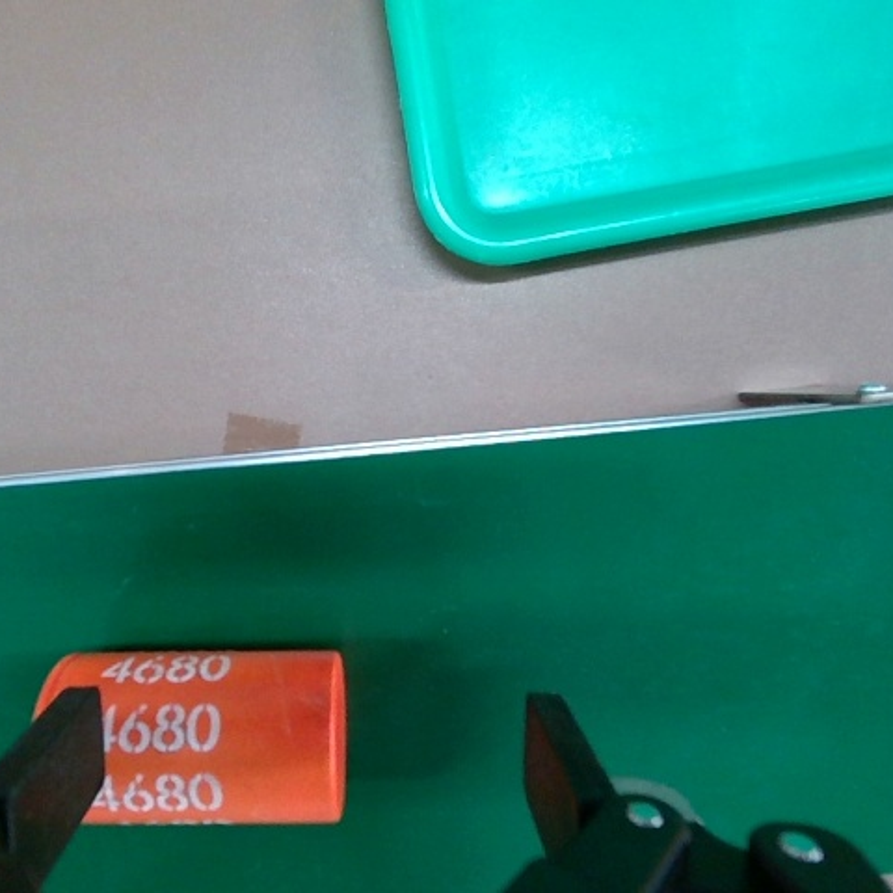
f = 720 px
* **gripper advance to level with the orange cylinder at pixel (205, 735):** 2.4 cm
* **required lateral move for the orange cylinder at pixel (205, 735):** Left
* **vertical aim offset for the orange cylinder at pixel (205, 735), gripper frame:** Down: 1.9 cm
